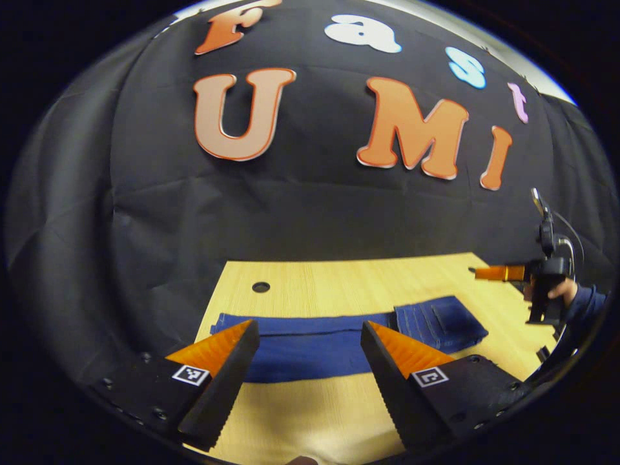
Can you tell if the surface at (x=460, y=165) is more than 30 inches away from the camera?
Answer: nope
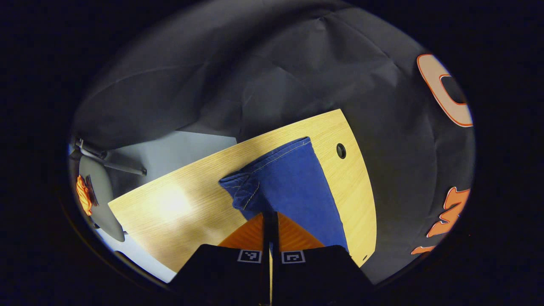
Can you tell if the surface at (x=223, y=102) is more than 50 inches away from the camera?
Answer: nope
